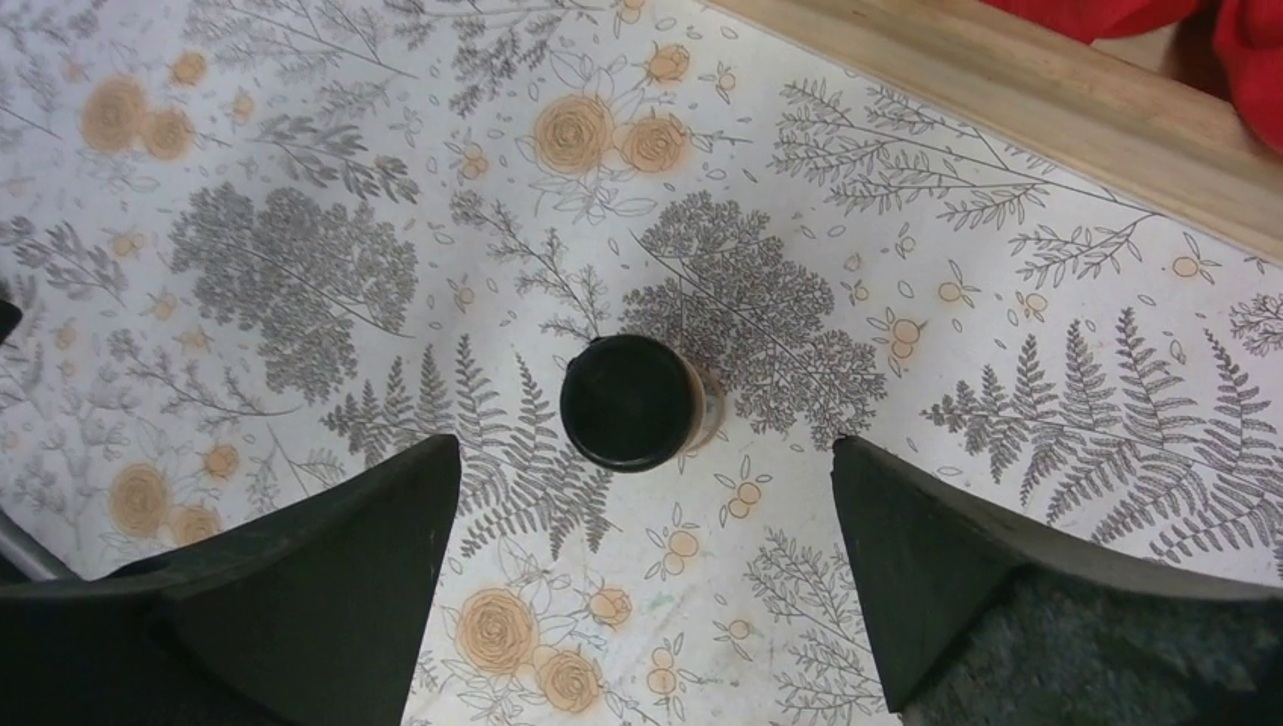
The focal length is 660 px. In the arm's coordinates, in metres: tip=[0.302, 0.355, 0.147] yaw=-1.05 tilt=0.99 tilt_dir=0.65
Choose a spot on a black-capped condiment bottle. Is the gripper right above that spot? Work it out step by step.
Black-capped condiment bottle: pixel (643, 404)
Where the gripper would land: (672, 443)
Gap right in the picture ≈ -0.008 m
Gap up in the picture ≈ 0.012 m
Picture right, in the arm's axes = (cos(yaw), sin(yaw)) = (cos(-1.05), sin(-1.05)) = (0.498, -0.867)
Picture up, in the arm's axes = (-sin(yaw), cos(yaw)) = (0.867, 0.498)
Move = gap right × picture right + gap up × picture up = -0.008 × (0.498, -0.867) + 0.012 × (0.867, 0.498) = (0.006, 0.013) m
Goal = tip + move = (0.302, 0.355) + (0.006, 0.013) = (0.308, 0.368) m
Length of the move = √(0.006² + 0.013²) = 0.014 m
Lined up (within 0.02 m)? 0.014 < 0.02, so yes
